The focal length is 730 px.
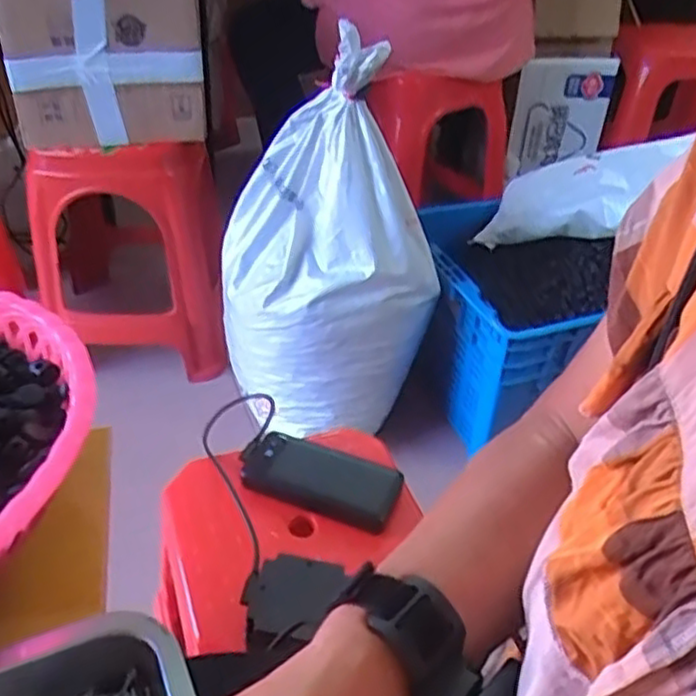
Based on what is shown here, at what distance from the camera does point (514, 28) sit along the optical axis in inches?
61.10

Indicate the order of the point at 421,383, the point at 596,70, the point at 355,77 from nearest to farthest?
the point at 355,77 < the point at 421,383 < the point at 596,70

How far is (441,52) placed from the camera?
1494mm

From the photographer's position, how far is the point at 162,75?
1186mm

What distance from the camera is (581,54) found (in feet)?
5.756

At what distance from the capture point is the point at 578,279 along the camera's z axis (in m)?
1.291

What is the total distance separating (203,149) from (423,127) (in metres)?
0.501

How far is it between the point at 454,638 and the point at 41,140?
115.5 cm

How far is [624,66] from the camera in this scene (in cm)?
182.8

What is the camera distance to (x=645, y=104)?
1891 mm

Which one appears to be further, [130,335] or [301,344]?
[130,335]

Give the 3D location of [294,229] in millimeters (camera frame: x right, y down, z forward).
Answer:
(-82, -182, 1118)

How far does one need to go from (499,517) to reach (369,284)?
29.63 inches

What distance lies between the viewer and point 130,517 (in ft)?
4.329

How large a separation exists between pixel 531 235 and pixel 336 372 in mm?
486

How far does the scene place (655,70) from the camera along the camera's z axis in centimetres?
187.2

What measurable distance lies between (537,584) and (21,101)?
3.628 feet

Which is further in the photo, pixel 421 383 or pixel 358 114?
pixel 421 383

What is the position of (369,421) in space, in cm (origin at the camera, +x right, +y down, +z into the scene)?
(3.6, 12.4, 122.3)

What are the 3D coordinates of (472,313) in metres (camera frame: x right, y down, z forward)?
(0.196, -0.054, 1.148)

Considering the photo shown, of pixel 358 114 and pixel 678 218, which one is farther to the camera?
pixel 358 114

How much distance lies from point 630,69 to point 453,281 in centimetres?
105.0

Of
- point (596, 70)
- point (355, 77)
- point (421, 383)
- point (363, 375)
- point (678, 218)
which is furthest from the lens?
point (596, 70)
